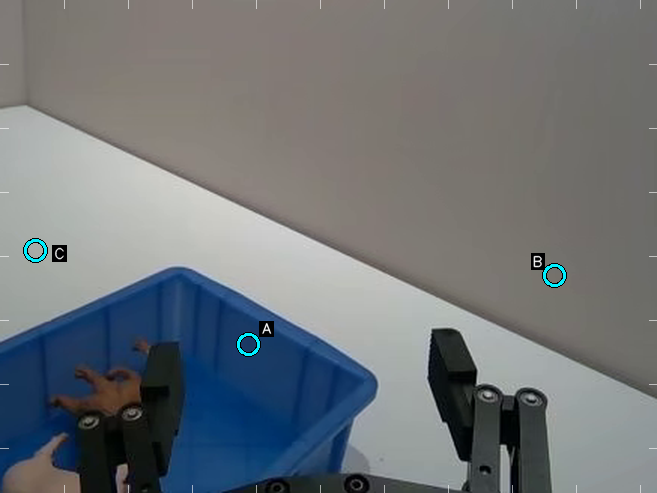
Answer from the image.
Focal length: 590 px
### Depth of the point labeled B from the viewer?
Depth: 53.9 centimetres.

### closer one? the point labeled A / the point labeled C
The point labeled A is closer to the camera.

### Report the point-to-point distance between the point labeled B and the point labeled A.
They're about 28.8 centimetres apart.

